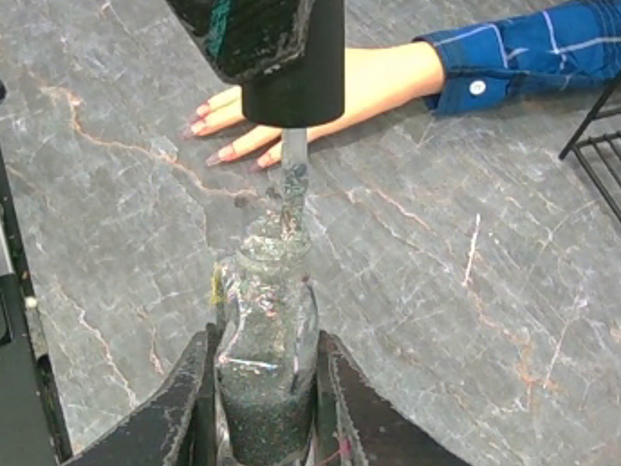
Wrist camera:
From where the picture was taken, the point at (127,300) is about 48cm away.
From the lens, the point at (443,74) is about 58cm away.
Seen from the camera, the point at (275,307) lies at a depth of 12cm.
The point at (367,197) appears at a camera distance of 55cm.
